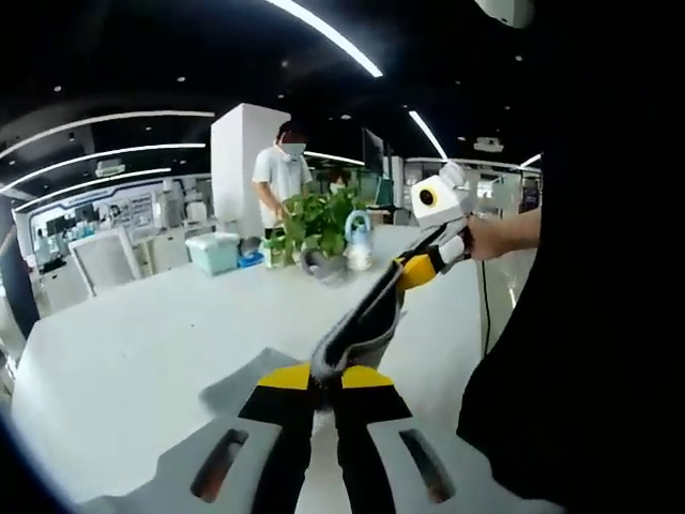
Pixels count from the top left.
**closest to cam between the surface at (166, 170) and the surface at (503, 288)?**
The surface at (503, 288), I think.

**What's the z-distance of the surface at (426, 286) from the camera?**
65.4 cm from the camera.

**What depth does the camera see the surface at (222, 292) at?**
Somewhere near 65.2 cm.

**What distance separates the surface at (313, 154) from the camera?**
That's 461.7 cm.

